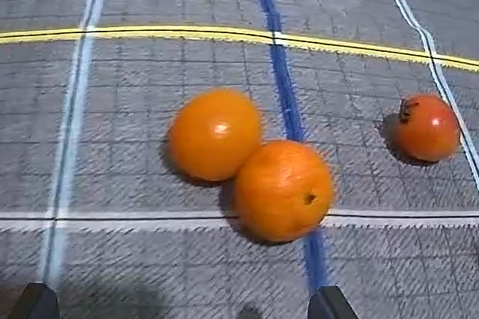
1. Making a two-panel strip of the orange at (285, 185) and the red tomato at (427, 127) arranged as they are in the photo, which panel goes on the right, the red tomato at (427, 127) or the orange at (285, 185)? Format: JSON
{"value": "the red tomato"}
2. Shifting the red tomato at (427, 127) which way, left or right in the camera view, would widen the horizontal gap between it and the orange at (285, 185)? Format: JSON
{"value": "right"}
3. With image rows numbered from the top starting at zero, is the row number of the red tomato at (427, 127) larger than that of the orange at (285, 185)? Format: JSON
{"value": "no"}
